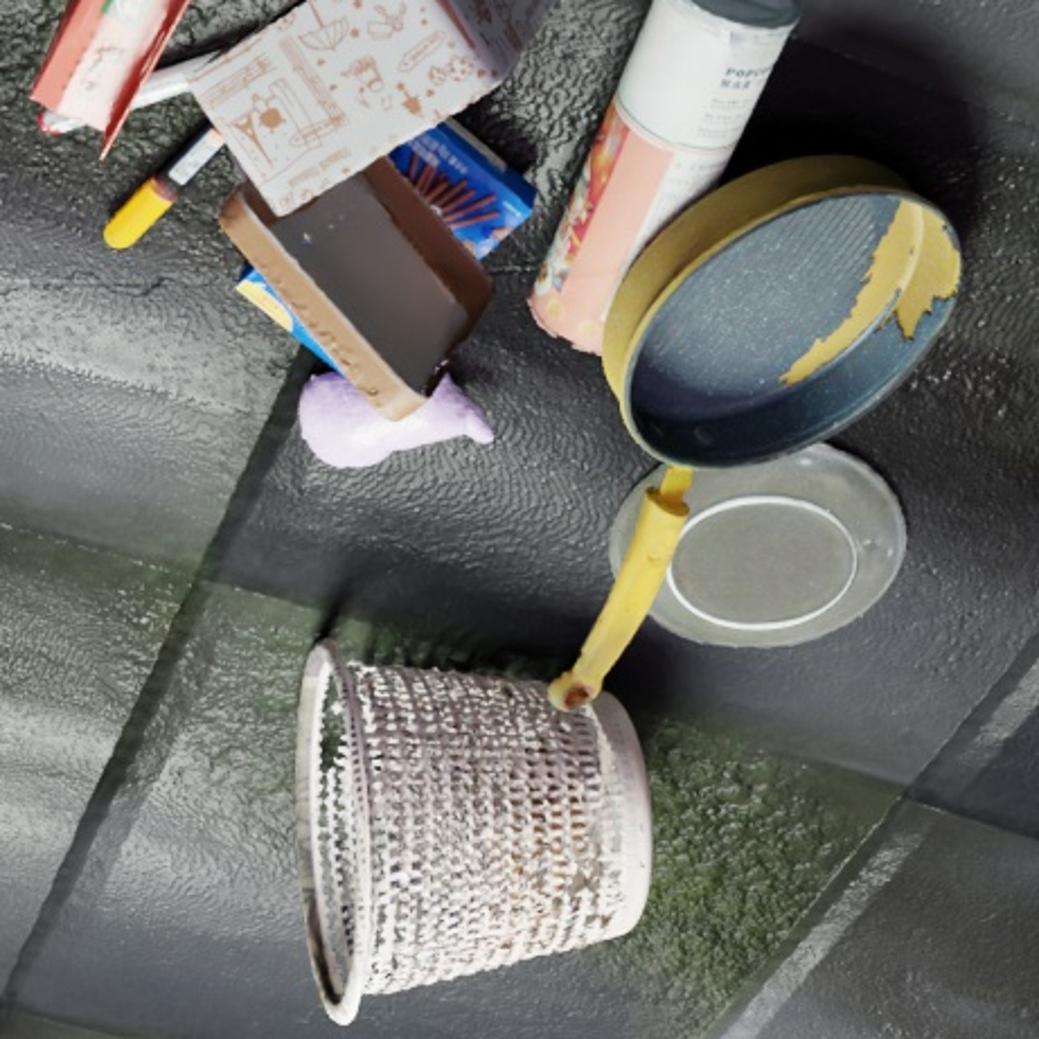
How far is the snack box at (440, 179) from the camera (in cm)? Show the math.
Edges: (281, 329), (499, 156)
Real size ≈ 15.1 cm
Apparent size = √((499 − 281)² + (329 − 156)²) = 278 px
Focal length ≈ 2070 px
Distance from the camera = focal length × real size / apparent size = 2070 × 15.1 / 278 = 112.4 cm
